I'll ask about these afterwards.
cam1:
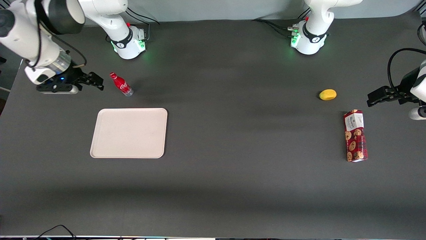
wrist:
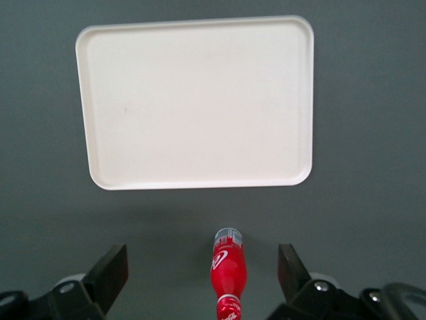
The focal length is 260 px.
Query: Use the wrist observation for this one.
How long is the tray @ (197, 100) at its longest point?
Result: Estimated 38.7 cm.
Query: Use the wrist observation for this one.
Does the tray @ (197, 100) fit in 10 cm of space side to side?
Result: no
